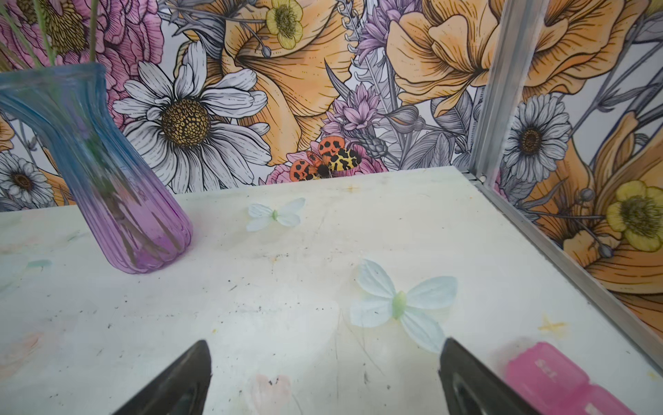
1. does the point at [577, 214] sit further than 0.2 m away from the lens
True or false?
True.
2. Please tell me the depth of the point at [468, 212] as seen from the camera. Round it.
I'd estimate 0.33 m.
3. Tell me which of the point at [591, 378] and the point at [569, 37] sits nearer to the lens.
That would be the point at [591, 378].
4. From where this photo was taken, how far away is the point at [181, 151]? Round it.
The camera is 0.48 m from the point at [181, 151].
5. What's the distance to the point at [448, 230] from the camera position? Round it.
0.31 m, roughly.
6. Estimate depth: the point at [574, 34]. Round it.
Looks like 0.28 m.
